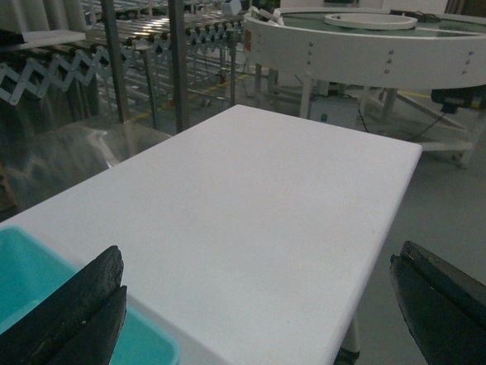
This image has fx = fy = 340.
Measured in the wrist cam image, the light turquoise plastic box seen at (8, 270)'s vertical distance from the end effector's aim line is 0.190 metres down.
To bring the tool in line with the light turquoise plastic box seen at (8, 270), nudge it left.
The light turquoise plastic box seen at (8, 270) lies ahead of the gripper tips, along the gripper axis, by 0.178 metres.
